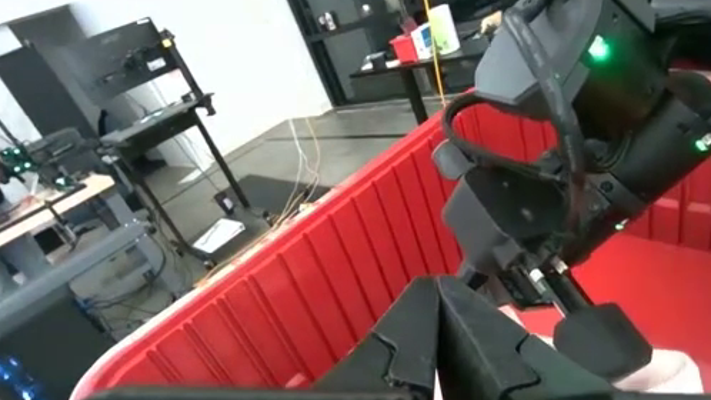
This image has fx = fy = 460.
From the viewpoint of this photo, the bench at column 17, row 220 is 248 cm away.
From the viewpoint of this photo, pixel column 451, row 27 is 222 cm away.
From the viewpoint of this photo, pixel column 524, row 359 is 6 cm away.
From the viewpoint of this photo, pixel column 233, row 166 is 463 cm away.
